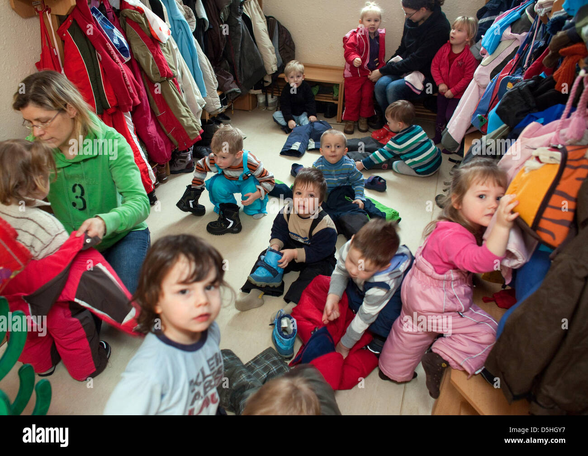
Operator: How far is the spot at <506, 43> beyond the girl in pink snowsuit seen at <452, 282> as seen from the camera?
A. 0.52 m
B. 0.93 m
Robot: B
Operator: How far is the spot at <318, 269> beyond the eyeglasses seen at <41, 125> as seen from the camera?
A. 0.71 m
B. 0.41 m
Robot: B
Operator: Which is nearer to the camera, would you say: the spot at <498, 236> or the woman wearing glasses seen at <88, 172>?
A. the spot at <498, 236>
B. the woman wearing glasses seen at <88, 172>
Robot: A
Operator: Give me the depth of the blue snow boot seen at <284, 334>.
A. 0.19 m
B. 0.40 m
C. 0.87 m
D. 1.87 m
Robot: D
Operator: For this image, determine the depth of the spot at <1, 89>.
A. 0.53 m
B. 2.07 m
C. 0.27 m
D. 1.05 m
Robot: B
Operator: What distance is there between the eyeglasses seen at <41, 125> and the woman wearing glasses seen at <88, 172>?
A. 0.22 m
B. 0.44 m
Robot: A
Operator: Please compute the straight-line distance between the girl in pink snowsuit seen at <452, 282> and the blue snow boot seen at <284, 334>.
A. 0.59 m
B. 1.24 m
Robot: A
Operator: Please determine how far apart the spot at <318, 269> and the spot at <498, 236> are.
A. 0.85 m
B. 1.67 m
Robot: A
